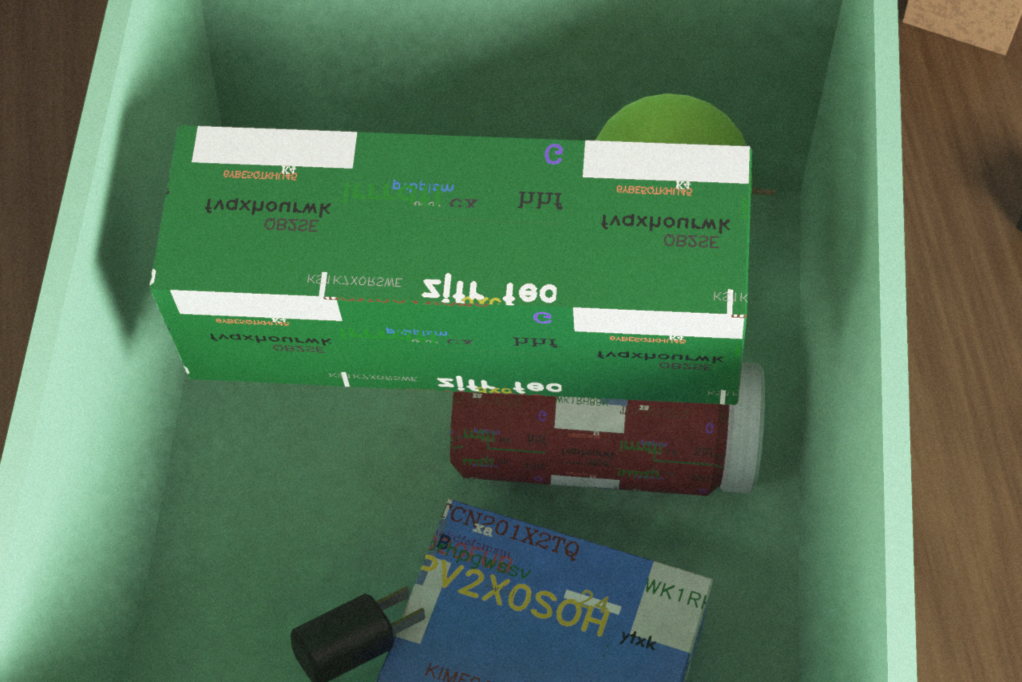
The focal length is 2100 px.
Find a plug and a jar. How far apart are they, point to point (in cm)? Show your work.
Plug: pixel (349, 636), depth ≈ 82.8 cm
Jar: pixel (612, 441), depth ≈ 89.1 cm
Gap in the image plane ≈ 13.0 cm
Depth gap = 89.1 - 82.8 = 6.3 cm
Distance = sqrt(gap in the image plane^2 + depth gap^2) = sqrt(13.0^2 + 6.3^2) = 14.4 cm
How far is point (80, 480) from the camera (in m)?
0.77
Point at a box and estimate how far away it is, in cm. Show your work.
Position in the image: (457, 263)
Opposite edges: (155, 254), (747, 275)
Size in the image = sqrt((747 - 155)^2 + (275 - 254)^2) = 592 px
Real size ≈ 21.1 cm
Distance from the camera = focal length * real size / size in the image = 2100 * 21.1 / 592 = 74.8 cm
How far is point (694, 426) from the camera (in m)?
0.89
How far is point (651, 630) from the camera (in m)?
0.85
